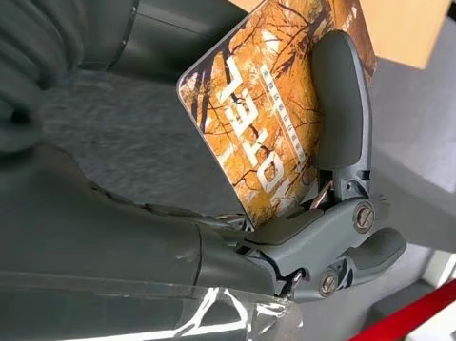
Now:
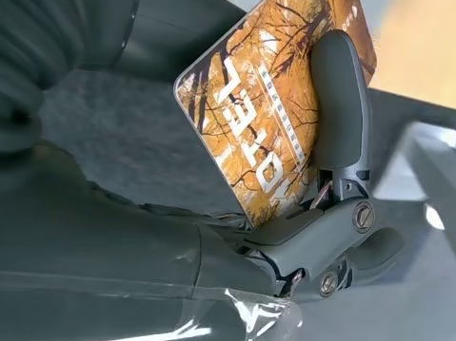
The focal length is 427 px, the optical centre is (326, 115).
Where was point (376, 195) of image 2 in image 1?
hidden
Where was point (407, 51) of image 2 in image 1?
out of view
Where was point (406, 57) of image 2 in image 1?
out of view
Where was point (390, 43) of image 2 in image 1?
out of view
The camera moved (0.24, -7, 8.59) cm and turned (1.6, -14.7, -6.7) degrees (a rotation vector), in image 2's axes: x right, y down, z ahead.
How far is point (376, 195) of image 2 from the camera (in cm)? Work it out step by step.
In image 1: hidden, so can't triangulate
Estimated depth ≈ 187.8 cm
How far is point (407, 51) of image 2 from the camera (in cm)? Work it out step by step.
In image 1: out of view, so can't triangulate
Estimated depth ≈ 36.3 cm
